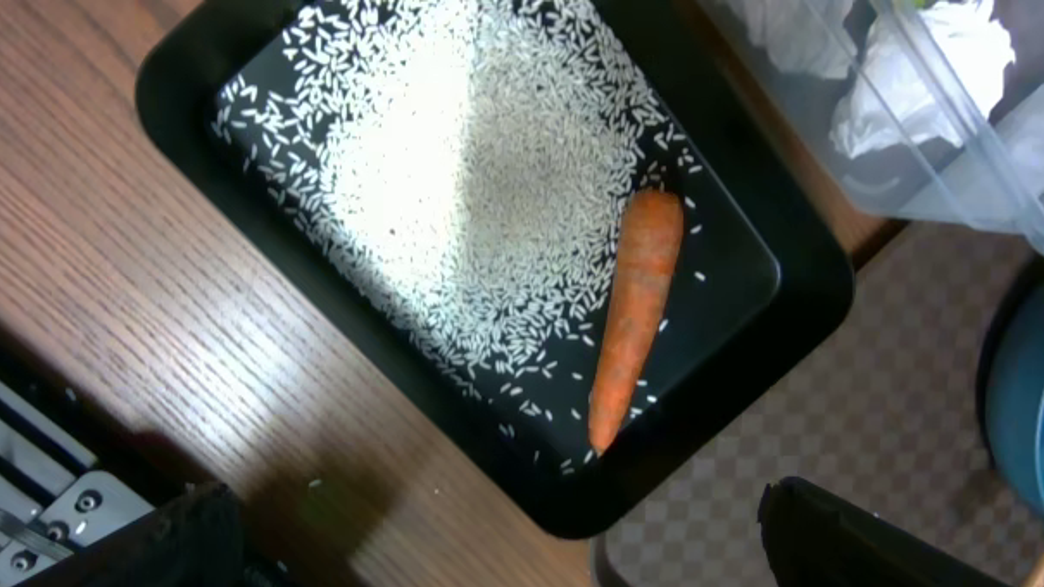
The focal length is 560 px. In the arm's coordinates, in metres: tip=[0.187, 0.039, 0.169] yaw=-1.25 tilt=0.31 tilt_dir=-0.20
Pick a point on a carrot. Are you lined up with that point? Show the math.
Carrot: pixel (653, 230)
Where the gripper would land: (436, 314)
Error right in the image: about 0.094 m
Error up in the image: about 0.042 m
Image right, in the arm's axes = (cos(yaw), sin(yaw)) = (cos(-1.25), sin(-1.25)) = (0.315, -0.949)
Image up, in the arm's axes = (-sin(yaw), cos(yaw)) = (0.949, 0.315)
Move = error right * image right + error up * image up = 0.094 * (0.315, -0.949) + 0.042 * (0.949, 0.315) = (0.069, -0.076) m
Goal = tip + move = (0.187, 0.039) + (0.069, -0.076) = (0.256, -0.037) m
Length of the move = sqrt(0.069^2 + (-0.076)^2) = 0.103 m
Lined up (within 0.02 m)? 0.103 >= 0.02, so no
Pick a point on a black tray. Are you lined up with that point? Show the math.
Black tray: pixel (767, 308)
Where the gripper would land: (436, 314)
Error right in the image: about 0.171 m
Error up in the image: about 0.000 m
Image right, in the arm's axes = (cos(yaw), sin(yaw)) = (cos(-1.25), sin(-1.25)) = (0.315, -0.949)
Image up, in the arm's axes = (-sin(yaw), cos(yaw)) = (0.949, 0.315)
Move = error right * image right + error up * image up = 0.171 * (0.315, -0.949) + 0.000 * (0.949, 0.315) = (0.054, -0.162) m
Goal = tip + move = (0.187, 0.039) + (0.054, -0.162) = (0.241, -0.123) m
Length of the move = sqrt(0.054^2 + (-0.162)^2) = 0.171 m
Lined up (within 0.02 m)? 0.171 >= 0.02, so no
